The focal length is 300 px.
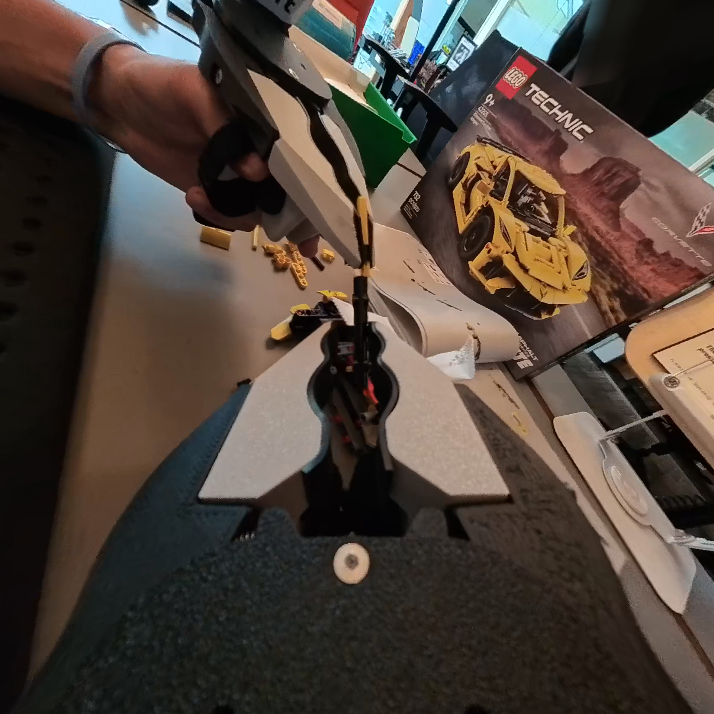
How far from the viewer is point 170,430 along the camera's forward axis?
0.550 feet

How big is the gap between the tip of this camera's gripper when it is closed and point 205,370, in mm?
112

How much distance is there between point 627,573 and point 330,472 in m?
0.36

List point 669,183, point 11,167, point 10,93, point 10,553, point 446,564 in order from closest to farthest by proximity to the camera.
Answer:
point 446,564 → point 10,553 → point 11,167 → point 10,93 → point 669,183

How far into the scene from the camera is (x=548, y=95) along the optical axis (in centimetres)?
38.7

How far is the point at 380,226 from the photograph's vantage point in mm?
482

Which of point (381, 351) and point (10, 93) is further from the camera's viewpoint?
point (10, 93)

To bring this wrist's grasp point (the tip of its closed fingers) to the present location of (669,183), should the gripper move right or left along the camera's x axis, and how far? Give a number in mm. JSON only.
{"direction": "right", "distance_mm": 325}

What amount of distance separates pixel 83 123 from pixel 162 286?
0.12 metres

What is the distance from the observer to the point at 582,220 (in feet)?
1.20

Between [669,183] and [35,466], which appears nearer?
[35,466]

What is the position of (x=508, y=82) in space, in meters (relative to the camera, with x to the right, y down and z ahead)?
(0.214, -0.386, 0.421)

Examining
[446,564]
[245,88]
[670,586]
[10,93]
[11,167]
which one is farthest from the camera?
[670,586]

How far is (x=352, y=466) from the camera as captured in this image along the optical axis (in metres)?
0.21

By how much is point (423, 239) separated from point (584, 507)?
453mm

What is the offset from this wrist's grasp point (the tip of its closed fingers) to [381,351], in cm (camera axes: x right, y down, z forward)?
(1.0, 1.3, -4.1)

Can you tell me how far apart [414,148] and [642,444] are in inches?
104.50

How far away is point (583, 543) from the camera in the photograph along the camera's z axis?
0.182ft

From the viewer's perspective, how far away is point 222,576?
1.89 inches

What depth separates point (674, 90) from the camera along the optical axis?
0.76m

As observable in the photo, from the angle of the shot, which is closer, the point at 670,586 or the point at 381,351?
the point at 381,351

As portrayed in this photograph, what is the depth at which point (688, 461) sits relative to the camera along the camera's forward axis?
1.60m

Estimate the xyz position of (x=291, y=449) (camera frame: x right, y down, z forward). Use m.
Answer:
(-0.016, 0.023, 0.074)

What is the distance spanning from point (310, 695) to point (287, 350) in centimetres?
21.9

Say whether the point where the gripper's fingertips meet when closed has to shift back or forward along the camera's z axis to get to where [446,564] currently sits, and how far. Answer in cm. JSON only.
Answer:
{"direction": "back", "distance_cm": 10.3}

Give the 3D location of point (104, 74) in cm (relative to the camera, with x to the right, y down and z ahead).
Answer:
(-15.5, -17.3, 18.4)

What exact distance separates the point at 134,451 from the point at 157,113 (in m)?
0.19
